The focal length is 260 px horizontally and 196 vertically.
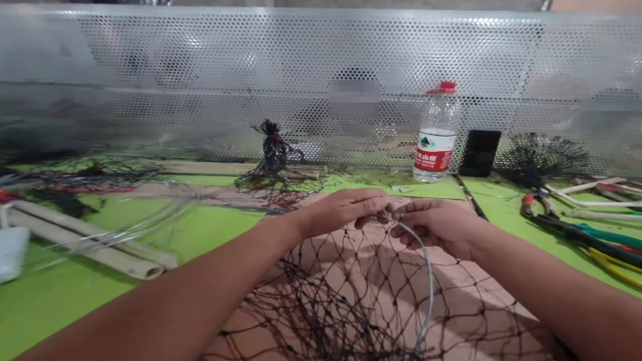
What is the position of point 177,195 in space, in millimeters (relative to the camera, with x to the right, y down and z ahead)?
(-315, 42, 680)

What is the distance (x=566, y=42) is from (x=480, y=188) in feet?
4.56

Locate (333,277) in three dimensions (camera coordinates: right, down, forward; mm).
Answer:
(20, 169, 364)

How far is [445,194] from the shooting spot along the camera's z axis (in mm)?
584

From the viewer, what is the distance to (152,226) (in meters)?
0.53

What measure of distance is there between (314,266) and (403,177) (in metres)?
0.44

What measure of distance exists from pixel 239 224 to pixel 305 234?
0.762 ft

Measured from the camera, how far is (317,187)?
26.00 inches

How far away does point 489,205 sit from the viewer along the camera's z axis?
513 mm

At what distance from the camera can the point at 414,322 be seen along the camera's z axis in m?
0.28

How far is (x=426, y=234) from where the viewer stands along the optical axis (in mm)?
353

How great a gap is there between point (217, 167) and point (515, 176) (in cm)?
79.2

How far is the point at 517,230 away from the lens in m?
0.43

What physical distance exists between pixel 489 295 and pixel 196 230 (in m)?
0.47

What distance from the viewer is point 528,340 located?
0.24 meters

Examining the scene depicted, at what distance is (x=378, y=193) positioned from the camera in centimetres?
34.4

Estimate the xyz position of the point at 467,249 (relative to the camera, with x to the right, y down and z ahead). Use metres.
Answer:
(0.167, 0.105, 0.282)
